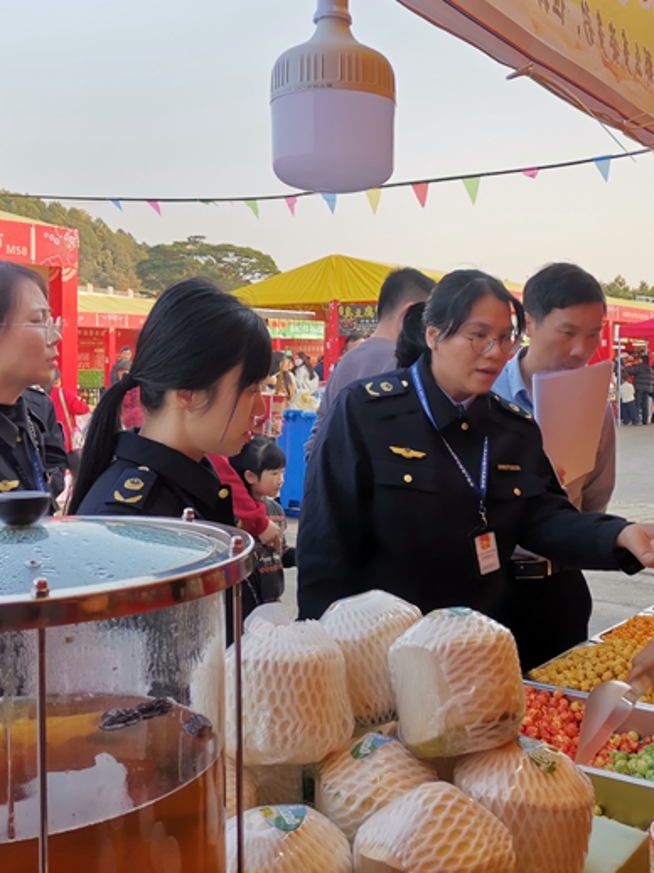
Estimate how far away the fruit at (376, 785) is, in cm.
102.0
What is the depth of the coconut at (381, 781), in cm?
102.0
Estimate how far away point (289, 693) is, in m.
0.94
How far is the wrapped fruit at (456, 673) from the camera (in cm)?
97.0
